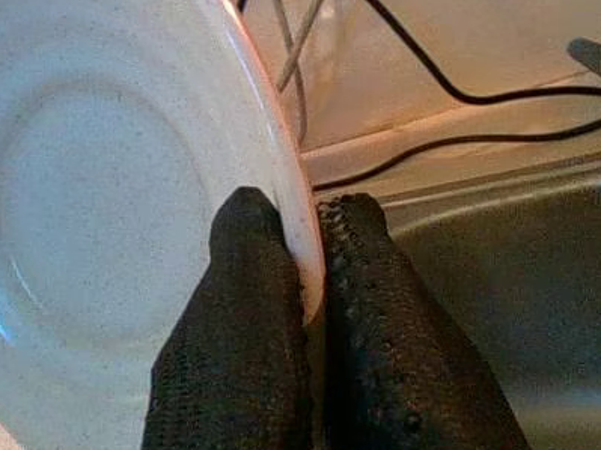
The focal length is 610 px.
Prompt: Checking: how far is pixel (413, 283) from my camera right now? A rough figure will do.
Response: approximately 7 centimetres

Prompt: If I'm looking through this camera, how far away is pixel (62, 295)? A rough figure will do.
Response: approximately 15 centimetres

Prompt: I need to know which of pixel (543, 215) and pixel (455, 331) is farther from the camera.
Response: pixel (543, 215)

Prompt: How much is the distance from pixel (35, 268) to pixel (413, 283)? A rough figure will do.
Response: approximately 12 centimetres

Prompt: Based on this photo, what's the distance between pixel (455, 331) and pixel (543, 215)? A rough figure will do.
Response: approximately 36 centimetres

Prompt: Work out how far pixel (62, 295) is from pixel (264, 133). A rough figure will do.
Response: approximately 10 centimetres

